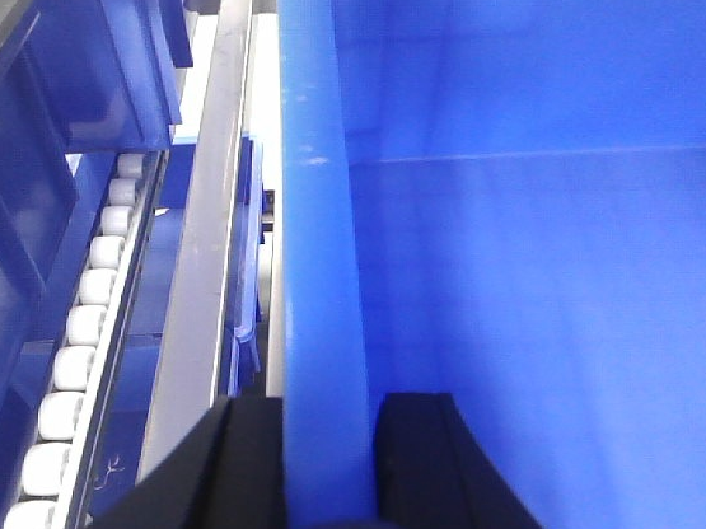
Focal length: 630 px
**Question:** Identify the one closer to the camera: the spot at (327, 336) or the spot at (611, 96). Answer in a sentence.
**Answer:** Checking the spot at (327, 336) against the spot at (611, 96), the one with less depth is the spot at (327, 336).

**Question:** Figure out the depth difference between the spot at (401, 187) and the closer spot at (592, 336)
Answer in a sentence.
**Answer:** With the spot at (592, 336) set to zero depth, the spot at (401, 187) sits at 4.5 centimetres.

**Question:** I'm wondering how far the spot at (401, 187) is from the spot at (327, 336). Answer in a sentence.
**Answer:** In the real scene, the spot at (327, 336) and the spot at (401, 187) are separated by 23.1 centimetres, point to point.

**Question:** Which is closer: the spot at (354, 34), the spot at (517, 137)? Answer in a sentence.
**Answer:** In the depth comparison of the spot at (354, 34) and the spot at (517, 137), the closer one is the spot at (354, 34).

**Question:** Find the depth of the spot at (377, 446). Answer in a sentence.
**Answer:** The depth of the spot at (377, 446) is 9.6 centimetres.

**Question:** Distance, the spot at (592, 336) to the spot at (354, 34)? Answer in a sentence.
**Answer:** Measured point to point, the spot at (592, 336) and the spot at (354, 34) are 16.7 centimetres apart.

